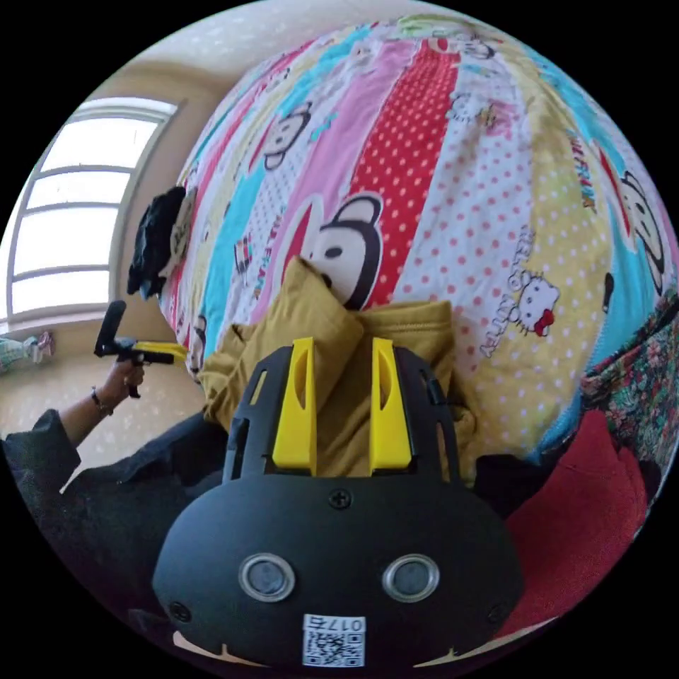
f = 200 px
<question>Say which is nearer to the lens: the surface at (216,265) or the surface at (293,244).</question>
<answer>the surface at (293,244)</answer>
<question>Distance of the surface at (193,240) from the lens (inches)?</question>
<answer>~18.1 inches</answer>
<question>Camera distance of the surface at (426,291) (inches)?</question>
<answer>~6.9 inches</answer>
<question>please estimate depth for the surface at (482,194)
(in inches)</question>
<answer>~5.0 inches</answer>
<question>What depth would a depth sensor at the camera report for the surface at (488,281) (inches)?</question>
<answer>~5.6 inches</answer>
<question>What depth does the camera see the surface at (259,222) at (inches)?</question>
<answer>~11.8 inches</answer>
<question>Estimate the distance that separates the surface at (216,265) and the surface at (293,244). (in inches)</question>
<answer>~9.8 inches</answer>
